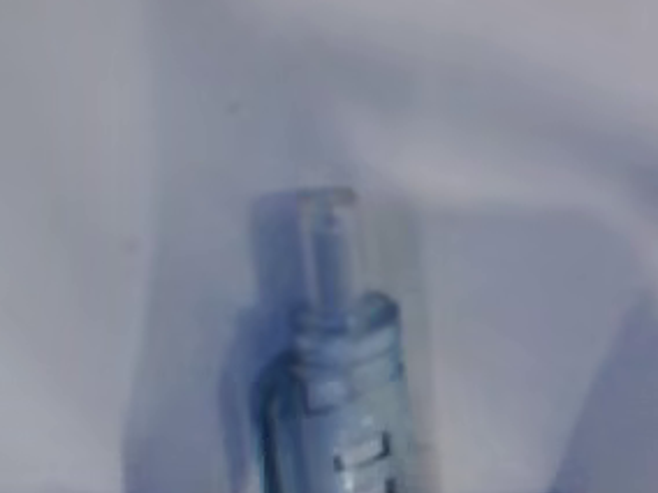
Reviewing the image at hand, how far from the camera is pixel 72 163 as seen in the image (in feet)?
0.365

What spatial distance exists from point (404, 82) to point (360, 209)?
0.042 ft

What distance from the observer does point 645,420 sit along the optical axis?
0.112 meters

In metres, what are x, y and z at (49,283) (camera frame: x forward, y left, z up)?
(0.116, 0.028, -0.004)

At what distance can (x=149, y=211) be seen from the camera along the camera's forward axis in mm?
112

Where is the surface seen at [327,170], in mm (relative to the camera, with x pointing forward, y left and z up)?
(108, 0, 7)

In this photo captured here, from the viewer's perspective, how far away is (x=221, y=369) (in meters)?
0.116

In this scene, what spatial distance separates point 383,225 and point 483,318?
1.3 centimetres

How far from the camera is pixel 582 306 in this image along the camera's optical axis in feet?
0.357

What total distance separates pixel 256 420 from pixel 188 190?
24 millimetres

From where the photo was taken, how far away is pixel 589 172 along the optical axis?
0.343ft

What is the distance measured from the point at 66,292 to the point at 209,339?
0.60 inches

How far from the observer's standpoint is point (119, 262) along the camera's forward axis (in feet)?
0.374

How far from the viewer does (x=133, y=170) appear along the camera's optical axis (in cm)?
11.1

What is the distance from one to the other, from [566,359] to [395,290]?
0.060 ft

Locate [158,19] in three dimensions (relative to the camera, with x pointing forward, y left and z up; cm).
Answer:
(10.6, 1.6, 2.1)

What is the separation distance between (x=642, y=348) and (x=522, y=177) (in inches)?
0.82

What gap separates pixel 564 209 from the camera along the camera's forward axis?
0.348ft
